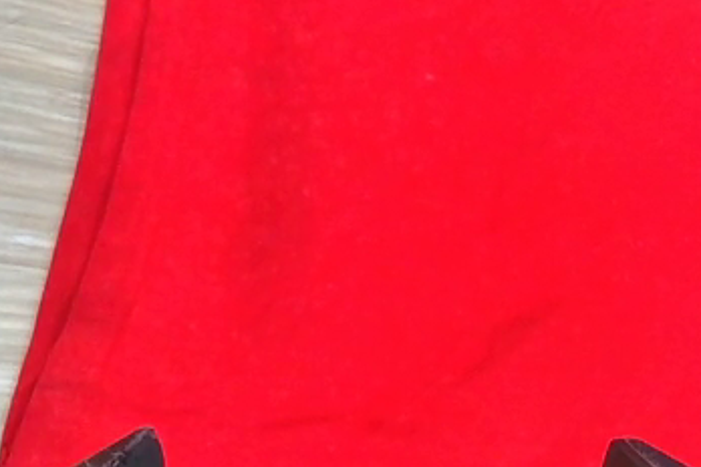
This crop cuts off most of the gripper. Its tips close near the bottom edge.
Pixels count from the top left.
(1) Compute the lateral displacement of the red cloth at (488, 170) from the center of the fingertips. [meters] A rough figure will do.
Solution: Right by 0.04 metres.
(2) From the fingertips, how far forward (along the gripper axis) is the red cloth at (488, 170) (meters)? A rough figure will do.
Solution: Approximately 0.18 metres.
